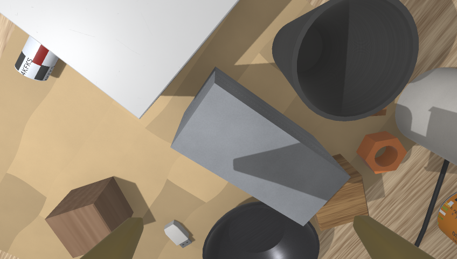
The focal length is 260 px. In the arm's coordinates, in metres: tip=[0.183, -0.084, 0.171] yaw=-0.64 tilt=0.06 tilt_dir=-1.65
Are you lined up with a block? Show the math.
Block: pixel (257, 149)
Spot straight below the gripper: (237, 156)
Gap right in the image ~ 0.015 m
Gap up in the image ~ 0.005 m
Image right, in the arm's axes = (cos(yaw), sin(yaw)) = (cos(-0.64), sin(-0.64)) = (0.802, -0.597)
Image up, in the arm's axes = (-sin(yaw), cos(yaw)) = (0.597, 0.802)
Move = gap right * image right + gap up * image up = 0.015 * (0.802, -0.597) + 0.005 * (0.597, 0.802) = (0.015, -0.005) m
Target = tip + move = (0.183, -0.084) + (0.015, -0.005) = (0.198, -0.089) m
Length of the move = sqrt(0.015**2 + (-0.005)**2) = 0.016 m
Lined up (within 0.02 m)? 0.016 < 0.02, so yes
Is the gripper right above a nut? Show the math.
Nut: pixel (388, 156)
Spot straight below the gripper: (237, 156)
Gap right in the image ~ 0.173 m
Gap up in the image ~ -0.043 m
Image right, in the arm's axes = (cos(yaw), sin(yaw)) = (cos(-0.64), sin(-0.64)) = (0.802, -0.597)
Image up, in the arm's axes = (-sin(yaw), cos(yaw)) = (0.597, 0.802)
Move = gap right * image right + gap up * image up = 0.173 * (0.802, -0.597) + (-0.043) * (0.597, 0.802) = (0.113, -0.138) m
Target = tip + move = (0.183, -0.084) + (0.113, -0.138) = (0.296, -0.222) m
Length of the move = sqrt(0.113**2 + (-0.138)**2) = 0.178 m
Lined up (within 0.02 m)? 0.178 >= 0.02, so no
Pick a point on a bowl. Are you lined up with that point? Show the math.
Bowl: pixel (260, 236)
Spot straight below the gripper: (237, 156)
Gap right in the image ~ 0.035 m
Gap up in the image ~ -0.153 m
Image right, in the arm's axes = (cos(yaw), sin(yaw)) = (cos(-0.64), sin(-0.64)) = (0.802, -0.597)
Image up, in the arm's axes = (-sin(yaw), cos(yaw)) = (0.597, 0.802)
Move = gap right * image right + gap up * image up = 0.035 * (0.802, -0.597) + (-0.153) * (0.597, 0.802) = (-0.063, -0.144) m
Target = tip + move = (0.183, -0.084) + (-0.063, -0.144) = (0.120, -0.228) m
Length of the move = sqrt((-0.063)**2 + (-0.144)**2) = 0.157 m
Lined up (within 0.02 m)? 0.157 >= 0.02, so no
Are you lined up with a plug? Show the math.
Plug: pixel (177, 233)
Spot straight below the gripper: (237, 156)
Gap right in the image ~ -0.065 m
Gap up in the image ~ -0.140 m
Image right, in the arm's axes = (cos(yaw), sin(yaw)) = (cos(-0.64), sin(-0.64)) = (0.802, -0.597)
Image up, in the arm's axes = (-sin(yaw), cos(yaw)) = (0.597, 0.802)
Move = gap right * image right + gap up * image up = -0.065 * (0.802, -0.597) + (-0.140) * (0.597, 0.802) = (-0.136, -0.073) m
Target = tip + move = (0.183, -0.084) + (-0.136, -0.073) = (0.047, -0.157) m
Length of the move = sqrt((-0.136)**2 + (-0.073)**2) = 0.154 m
Lined up (within 0.02 m)? 0.154 >= 0.02, so no
